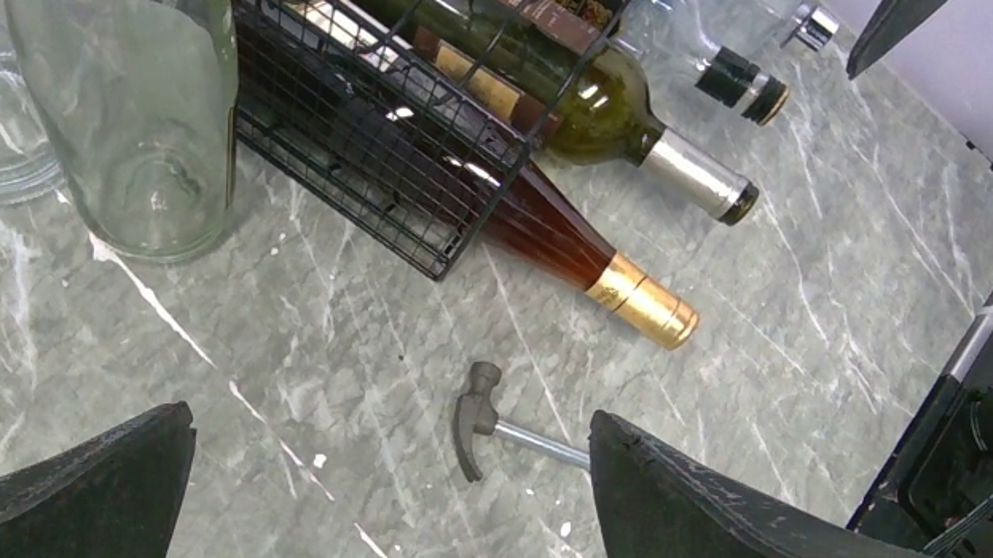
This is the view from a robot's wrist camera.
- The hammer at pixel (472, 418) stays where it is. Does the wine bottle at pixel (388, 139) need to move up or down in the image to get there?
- down
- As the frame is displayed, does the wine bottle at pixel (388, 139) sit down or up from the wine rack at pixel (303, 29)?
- down
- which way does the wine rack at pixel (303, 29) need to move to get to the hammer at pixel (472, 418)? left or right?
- right
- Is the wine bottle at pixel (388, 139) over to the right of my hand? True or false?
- false
